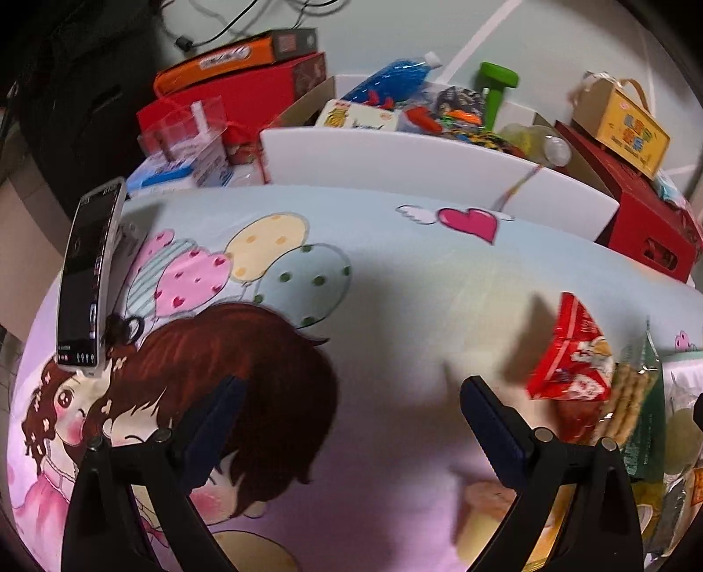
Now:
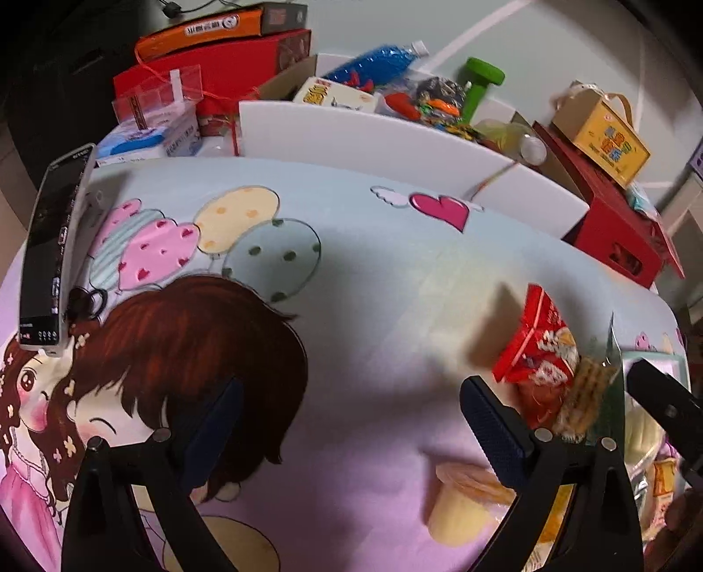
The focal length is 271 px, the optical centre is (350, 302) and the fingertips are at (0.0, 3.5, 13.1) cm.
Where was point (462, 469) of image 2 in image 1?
[491, 489]
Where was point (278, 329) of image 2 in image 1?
[309, 353]
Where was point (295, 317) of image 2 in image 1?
[326, 341]
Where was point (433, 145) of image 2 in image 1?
[455, 158]
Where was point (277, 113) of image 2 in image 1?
[300, 139]
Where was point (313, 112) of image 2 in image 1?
[334, 135]
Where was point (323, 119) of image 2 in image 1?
[345, 141]
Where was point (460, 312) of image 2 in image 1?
[493, 328]
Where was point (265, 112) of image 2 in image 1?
[288, 139]
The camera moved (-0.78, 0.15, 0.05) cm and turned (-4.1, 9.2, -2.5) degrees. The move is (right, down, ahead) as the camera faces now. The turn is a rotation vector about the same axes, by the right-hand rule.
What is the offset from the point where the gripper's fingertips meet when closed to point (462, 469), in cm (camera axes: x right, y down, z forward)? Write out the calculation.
Same point in image 1: (491, 489)
Lens distortion: too large to triangulate
Depth by eye ≈ 11.3 cm
Right of the camera ≈ 5.9 cm
Down from the camera ≈ 8.7 cm
From the fingertips = (right, down, depth) − fingertips = (5.9, 8.7, 11.3) − (0.0, 3.5, 13.1) = (5.9, 5.2, -1.8) cm
Between the fingers? no
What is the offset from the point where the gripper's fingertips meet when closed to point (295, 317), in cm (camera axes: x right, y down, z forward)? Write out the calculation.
Same point in image 1: (326, 341)
Lens distortion: small
Without the rotation = (326, 341) rotated by (4.1, -9.2, 2.5) degrees = (280, 320)
Disparity in x = 280 − 295 = -15 px
Pixels from centre = 280 − 350 = -70 px
Depth = (focal length × move right − pixels from centre × move ahead) / disparity = (271 × (-0.78) − (-70) × 0.05) / (-15) = (-211.38 − (-3.5)) / (-15) = -207.88 / (-15) = 13.9 cm
Right of the camera = (x − centre x) × depth / focal length = (295 − 350) × 13.9 / 271 = -2.8 cm
Down from the camera = (y − centre y) × depth / focal length = (317 − 302) × 13.9 / 271 = 0.8 cm
From the fingertips = (right, down, depth) − fingertips = (-2.8, 0.8, 13.9) − (0.0, 3.5, 13.1) = (-2.8, -2.7, 0.8) cm
Between the fingers? no
